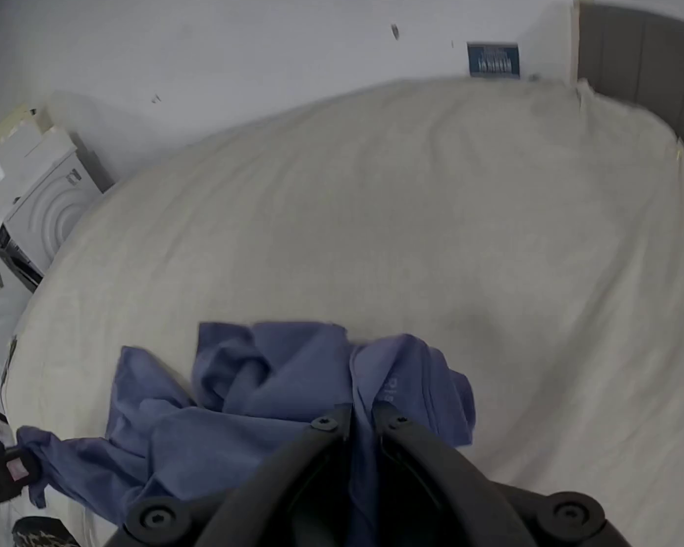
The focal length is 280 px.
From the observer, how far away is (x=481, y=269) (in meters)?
0.224

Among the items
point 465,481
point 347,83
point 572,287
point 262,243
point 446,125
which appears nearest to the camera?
point 465,481

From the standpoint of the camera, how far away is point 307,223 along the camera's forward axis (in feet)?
1.078

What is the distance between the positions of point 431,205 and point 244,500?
30.0 cm

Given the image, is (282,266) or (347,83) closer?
(282,266)

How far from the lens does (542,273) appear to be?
200 mm

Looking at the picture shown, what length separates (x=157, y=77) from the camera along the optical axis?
0.797 meters

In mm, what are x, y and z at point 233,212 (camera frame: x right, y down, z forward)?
(-166, -94, 402)

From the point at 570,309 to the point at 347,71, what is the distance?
0.937m

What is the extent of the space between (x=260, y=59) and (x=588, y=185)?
1007mm

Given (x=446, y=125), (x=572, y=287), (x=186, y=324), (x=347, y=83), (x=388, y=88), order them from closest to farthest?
(x=572, y=287) → (x=186, y=324) → (x=446, y=125) → (x=388, y=88) → (x=347, y=83)

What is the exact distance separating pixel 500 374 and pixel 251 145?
673mm

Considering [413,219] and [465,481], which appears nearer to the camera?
[465,481]

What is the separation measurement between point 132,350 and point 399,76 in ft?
3.228

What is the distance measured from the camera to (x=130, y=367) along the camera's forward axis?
9.61 inches

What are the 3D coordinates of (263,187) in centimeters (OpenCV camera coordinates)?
(-12.8, -13.8, 42.7)

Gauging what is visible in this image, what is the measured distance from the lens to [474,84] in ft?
1.920

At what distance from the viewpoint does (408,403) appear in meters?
0.110

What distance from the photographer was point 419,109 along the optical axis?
0.498 meters

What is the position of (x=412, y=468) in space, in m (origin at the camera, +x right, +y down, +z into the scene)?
(0.018, 0.053, 0.061)

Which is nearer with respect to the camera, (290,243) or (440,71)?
(290,243)

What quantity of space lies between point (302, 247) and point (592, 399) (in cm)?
30.4

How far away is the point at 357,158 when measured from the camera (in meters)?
0.404
